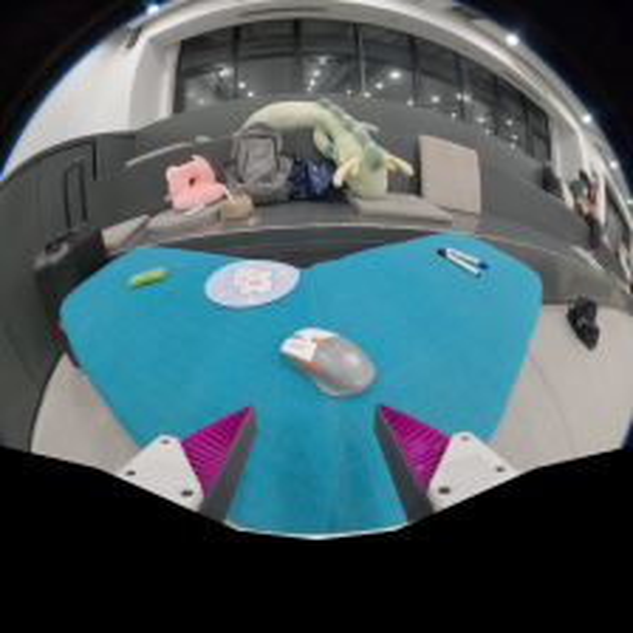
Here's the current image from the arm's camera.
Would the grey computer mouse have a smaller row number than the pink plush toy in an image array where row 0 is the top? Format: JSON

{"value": "no"}

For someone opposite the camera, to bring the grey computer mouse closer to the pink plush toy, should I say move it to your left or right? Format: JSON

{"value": "right"}

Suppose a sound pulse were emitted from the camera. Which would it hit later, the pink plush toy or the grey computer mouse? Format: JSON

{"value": "the pink plush toy"}

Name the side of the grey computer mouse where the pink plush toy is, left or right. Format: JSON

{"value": "left"}

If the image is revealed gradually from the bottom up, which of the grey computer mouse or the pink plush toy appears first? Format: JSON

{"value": "the grey computer mouse"}

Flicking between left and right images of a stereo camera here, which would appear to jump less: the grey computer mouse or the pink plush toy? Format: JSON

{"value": "the pink plush toy"}

